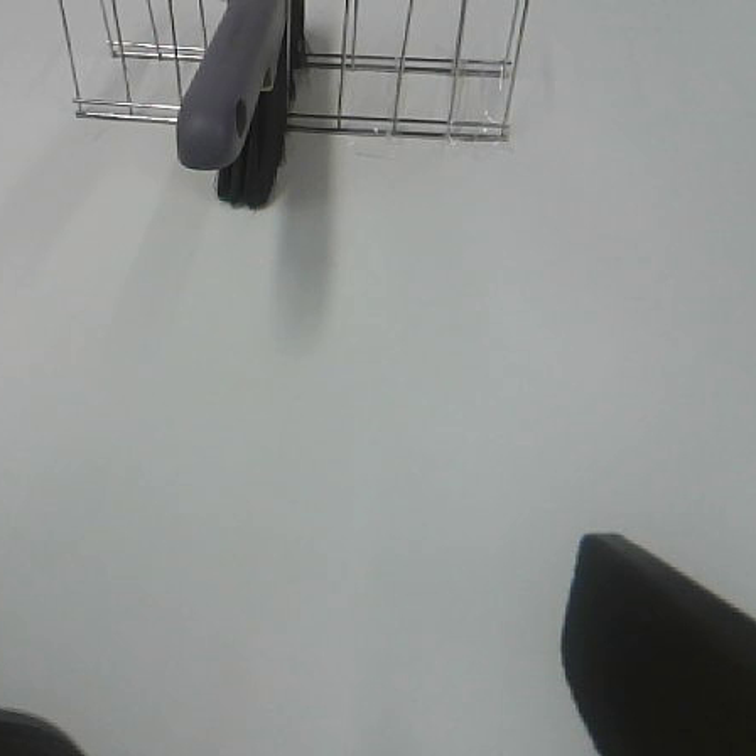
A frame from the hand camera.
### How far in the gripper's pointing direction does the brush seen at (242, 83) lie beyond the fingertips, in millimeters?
About 296 millimeters.

